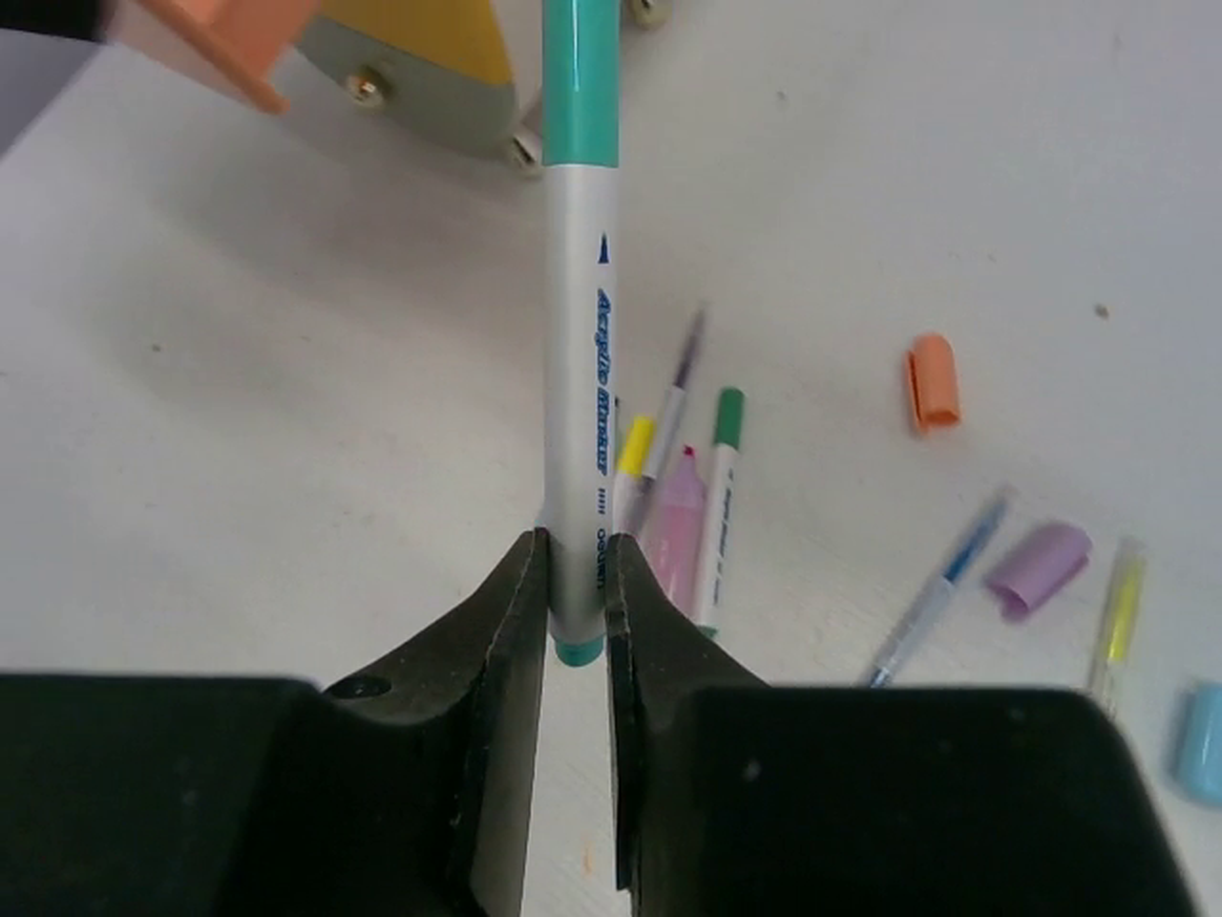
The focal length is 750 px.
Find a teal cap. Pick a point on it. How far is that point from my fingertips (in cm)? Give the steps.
Where the fingertips would meet: at (579, 553), depth ≈ 14.9 cm
Teal cap: at (581, 86), depth ≈ 11.5 cm
Forward = object depth − fingertip depth = 11.5 − 14.9 = -3.4 cm
Right of the fingertips ≈ 0.2 cm
Down from the fingertips ≈ -7.6 cm
Total distance = √(forward² + right² + down²) = √((-3.4)² + 0.2² + (-7.6)²) = 8.3 cm
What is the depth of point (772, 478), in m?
0.358
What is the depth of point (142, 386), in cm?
46.0
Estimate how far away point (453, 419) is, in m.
0.405
